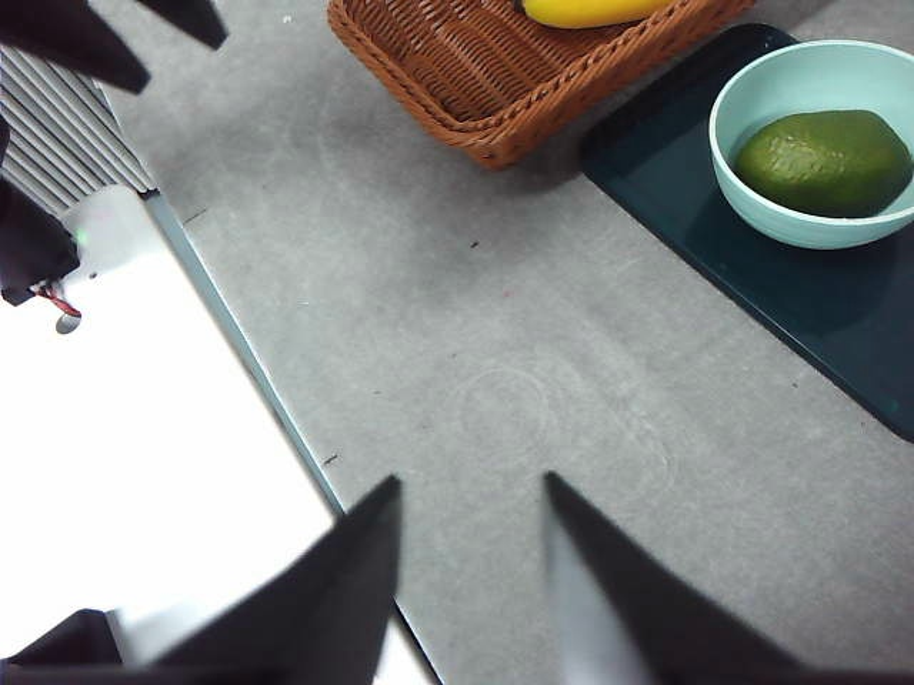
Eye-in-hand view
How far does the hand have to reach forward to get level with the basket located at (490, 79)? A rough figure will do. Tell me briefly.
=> It's 0.39 m.
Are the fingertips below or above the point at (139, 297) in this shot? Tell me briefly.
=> The fingertips appear below the point at (139, 297) in the shot.
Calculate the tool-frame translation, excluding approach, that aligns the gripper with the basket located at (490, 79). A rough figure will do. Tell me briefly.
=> You'd move 0.02 m right and 0.08 m up.
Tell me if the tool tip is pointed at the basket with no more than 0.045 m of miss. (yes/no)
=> No
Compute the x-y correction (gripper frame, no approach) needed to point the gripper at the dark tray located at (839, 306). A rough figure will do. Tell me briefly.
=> You'd move 0.19 m right and 0.03 m down.
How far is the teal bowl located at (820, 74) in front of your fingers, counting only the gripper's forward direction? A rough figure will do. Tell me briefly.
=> Around 0.28 m to go.
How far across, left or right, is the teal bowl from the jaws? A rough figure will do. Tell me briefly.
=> Probably 0.19 m right.
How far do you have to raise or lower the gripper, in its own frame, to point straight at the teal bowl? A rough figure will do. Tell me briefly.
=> 0.08 m up in the tool frame.
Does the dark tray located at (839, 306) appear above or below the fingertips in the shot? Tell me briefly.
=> The dark tray located at (839, 306) appears above the fingertips in the shot.
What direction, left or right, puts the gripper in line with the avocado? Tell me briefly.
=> Right for the avocado.
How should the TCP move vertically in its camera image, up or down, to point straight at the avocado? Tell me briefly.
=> Go up.
